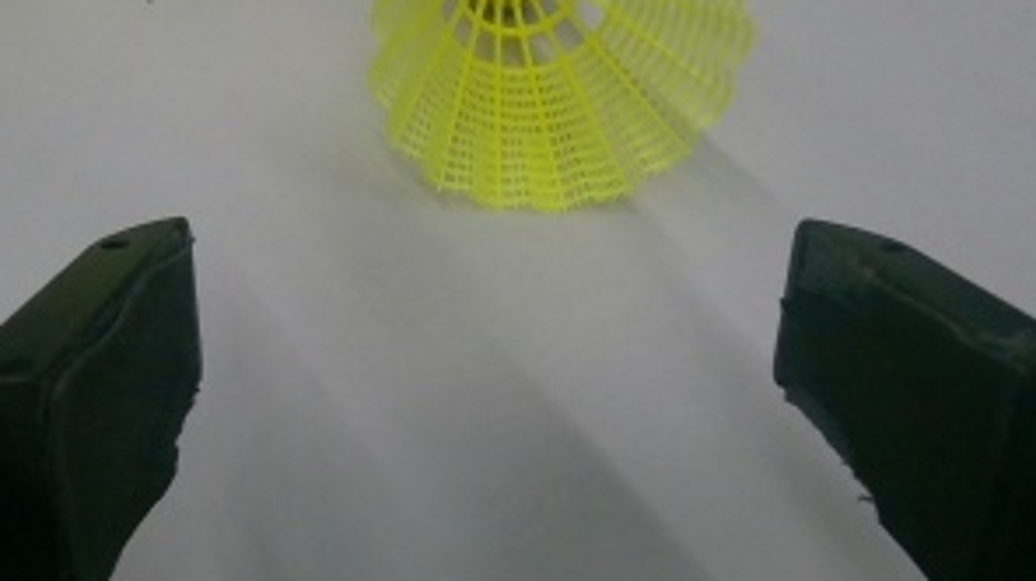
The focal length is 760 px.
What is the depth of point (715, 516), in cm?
11.8
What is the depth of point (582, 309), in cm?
13.8
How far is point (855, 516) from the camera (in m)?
0.121
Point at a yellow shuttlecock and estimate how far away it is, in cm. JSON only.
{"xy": [565, 26], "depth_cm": 16.9}
